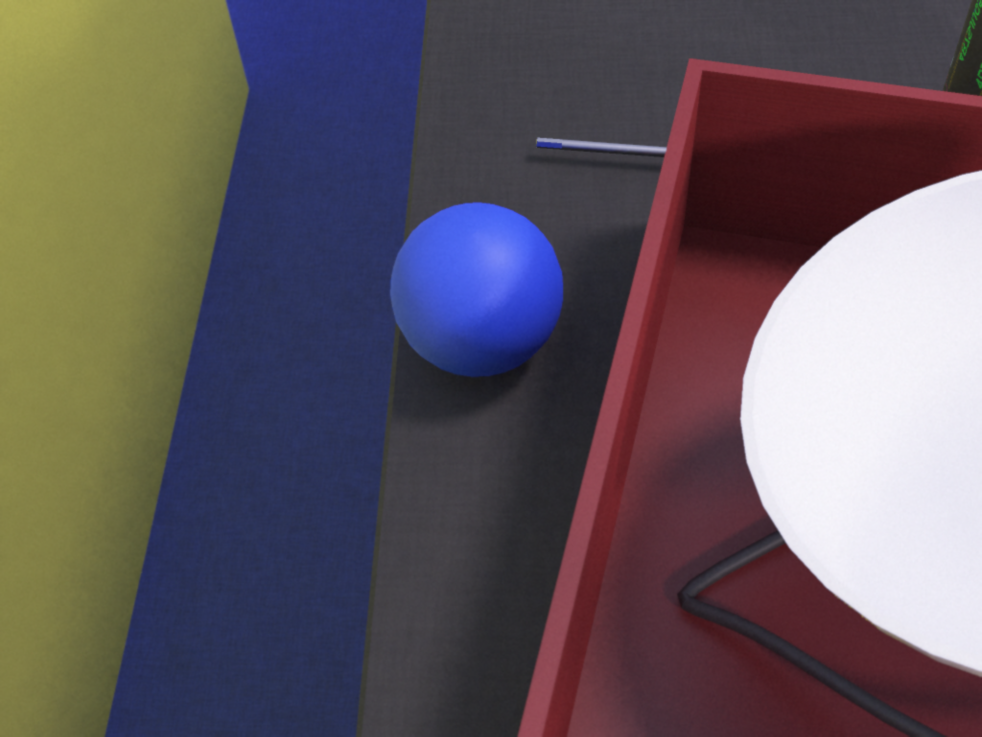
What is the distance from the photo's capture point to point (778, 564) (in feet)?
1.18

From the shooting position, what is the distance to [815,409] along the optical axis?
326 mm

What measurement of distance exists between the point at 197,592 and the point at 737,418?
876mm

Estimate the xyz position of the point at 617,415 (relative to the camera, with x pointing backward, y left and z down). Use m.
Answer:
(-0.308, -0.032, 0.012)

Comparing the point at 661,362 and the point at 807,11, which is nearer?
the point at 661,362

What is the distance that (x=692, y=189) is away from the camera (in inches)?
16.88

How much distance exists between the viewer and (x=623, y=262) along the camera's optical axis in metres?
0.44

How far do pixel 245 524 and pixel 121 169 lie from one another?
1.198 ft

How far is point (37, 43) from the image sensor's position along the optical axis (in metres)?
0.95

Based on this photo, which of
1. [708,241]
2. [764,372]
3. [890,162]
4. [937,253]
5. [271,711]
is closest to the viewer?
[764,372]

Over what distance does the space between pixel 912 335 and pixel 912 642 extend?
11.0cm

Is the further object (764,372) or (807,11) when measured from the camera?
(807,11)

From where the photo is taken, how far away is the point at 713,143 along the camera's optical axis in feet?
1.34

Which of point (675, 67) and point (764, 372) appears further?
point (675, 67)

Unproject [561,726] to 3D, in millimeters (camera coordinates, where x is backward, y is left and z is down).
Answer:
(-307, -18, 91)

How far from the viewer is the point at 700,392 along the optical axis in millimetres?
399

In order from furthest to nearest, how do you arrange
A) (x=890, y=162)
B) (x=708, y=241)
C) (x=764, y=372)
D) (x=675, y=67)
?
1. (x=675, y=67)
2. (x=708, y=241)
3. (x=890, y=162)
4. (x=764, y=372)

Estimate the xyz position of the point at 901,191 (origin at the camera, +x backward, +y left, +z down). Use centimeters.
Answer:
(-40.5, -13.8, -5.9)

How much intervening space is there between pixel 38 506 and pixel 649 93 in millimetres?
656

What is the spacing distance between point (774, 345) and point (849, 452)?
0.04m

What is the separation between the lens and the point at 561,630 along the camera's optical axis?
0.898ft

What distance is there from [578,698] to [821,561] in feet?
0.30

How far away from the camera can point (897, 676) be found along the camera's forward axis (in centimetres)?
33.8
